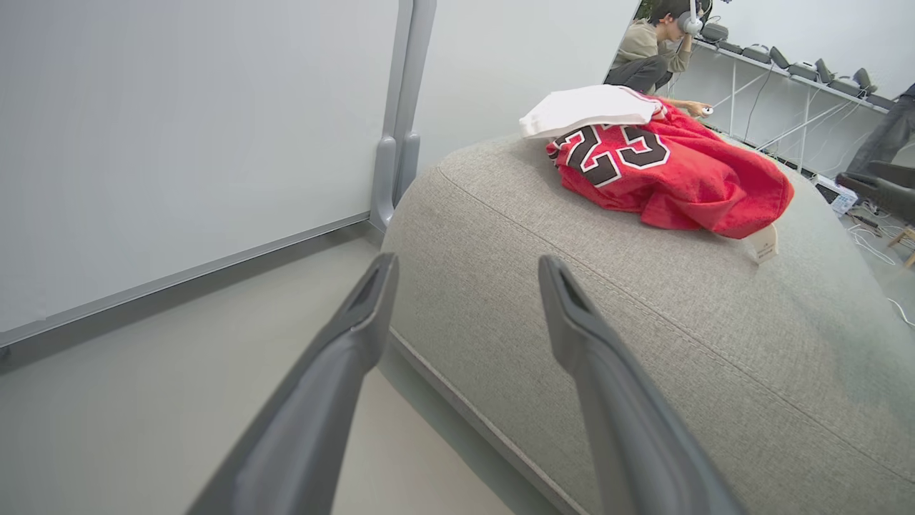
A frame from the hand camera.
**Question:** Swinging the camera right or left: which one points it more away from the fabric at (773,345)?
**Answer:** Left.

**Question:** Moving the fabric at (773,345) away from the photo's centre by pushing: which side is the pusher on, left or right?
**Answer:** Left.

